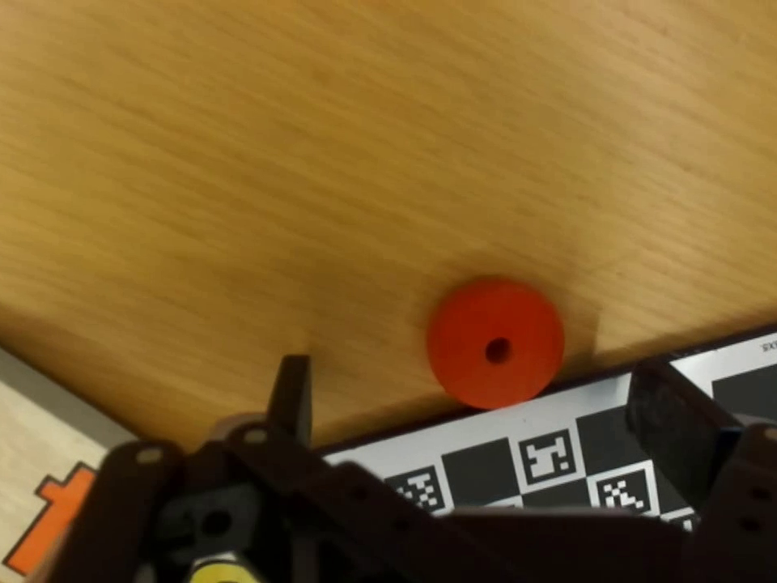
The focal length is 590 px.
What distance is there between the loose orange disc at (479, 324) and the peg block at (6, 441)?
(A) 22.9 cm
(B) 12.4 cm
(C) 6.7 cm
B
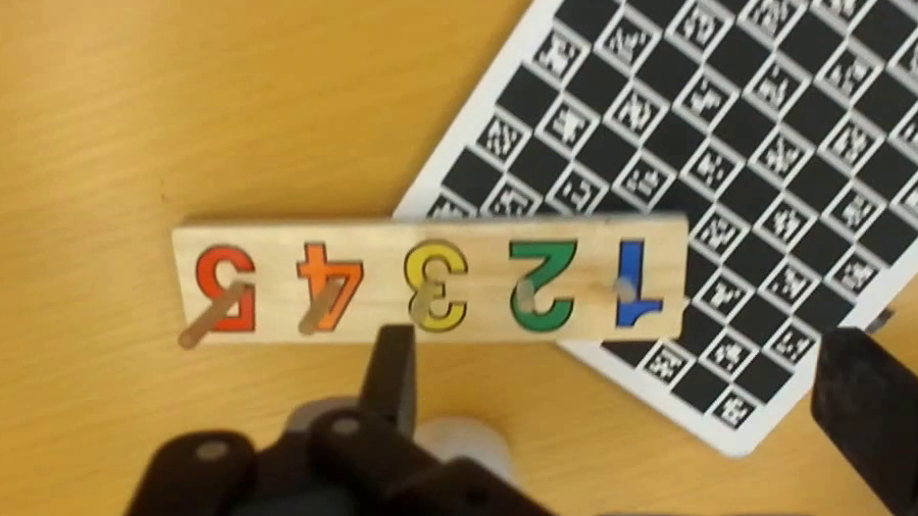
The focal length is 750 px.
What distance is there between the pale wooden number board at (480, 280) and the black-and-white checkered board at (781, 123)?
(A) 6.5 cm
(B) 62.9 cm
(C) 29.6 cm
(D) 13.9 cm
D
